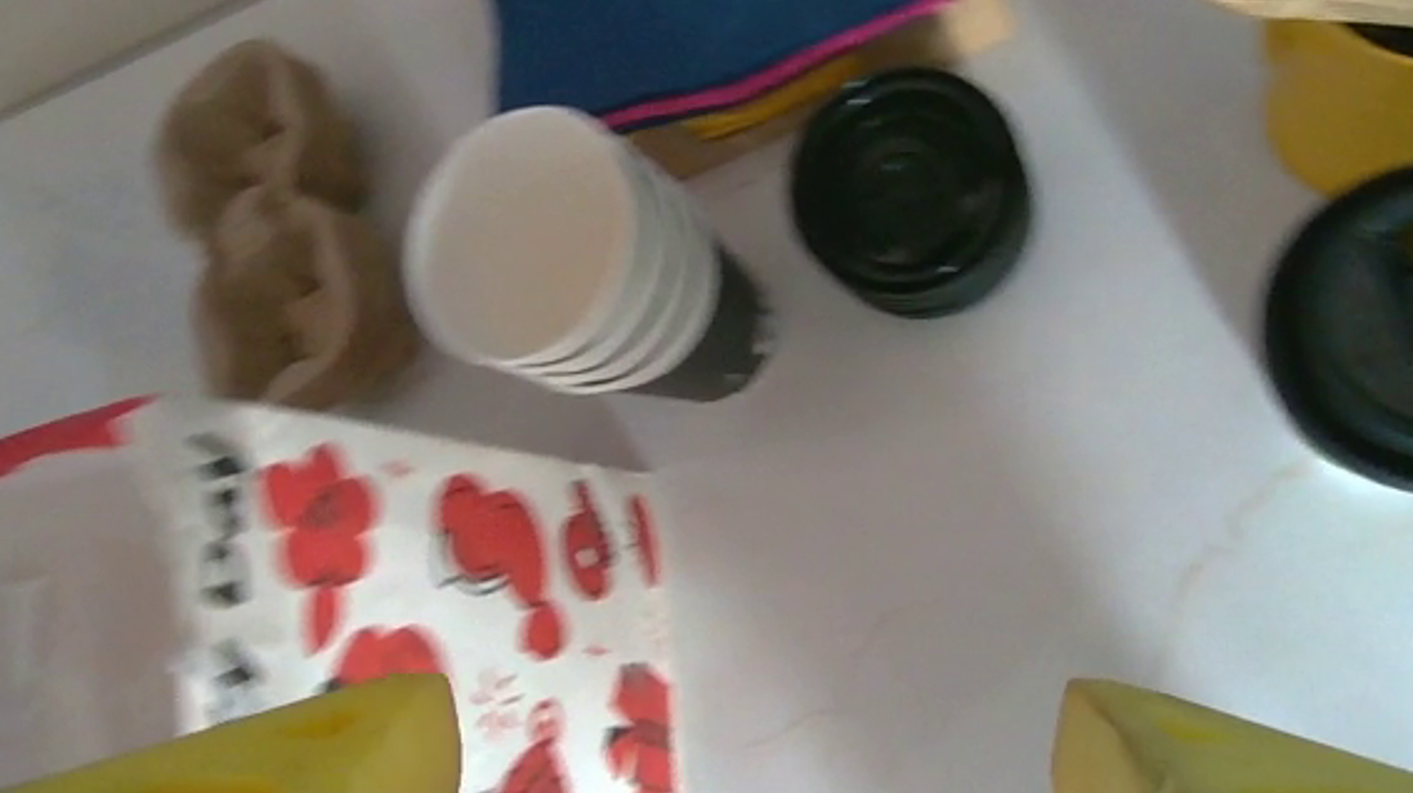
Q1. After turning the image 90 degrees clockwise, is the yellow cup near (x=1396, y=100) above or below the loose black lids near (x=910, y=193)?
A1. below

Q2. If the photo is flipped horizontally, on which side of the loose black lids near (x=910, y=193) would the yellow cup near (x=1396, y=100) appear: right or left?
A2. left

